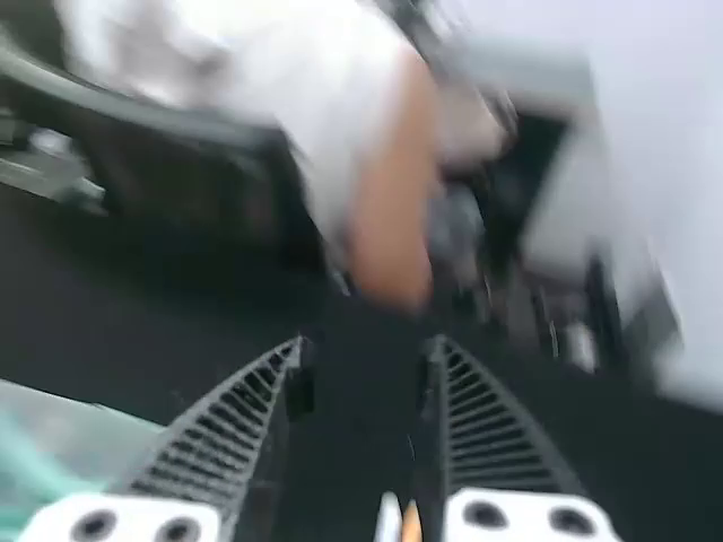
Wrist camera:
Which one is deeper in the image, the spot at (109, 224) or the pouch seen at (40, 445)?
the spot at (109, 224)
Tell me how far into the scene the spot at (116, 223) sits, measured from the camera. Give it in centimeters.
52.0cm
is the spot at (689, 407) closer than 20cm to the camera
no
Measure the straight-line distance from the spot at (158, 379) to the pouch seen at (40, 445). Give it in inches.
3.3in
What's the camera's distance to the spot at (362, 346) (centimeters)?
43.6cm
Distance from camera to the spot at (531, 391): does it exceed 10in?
yes
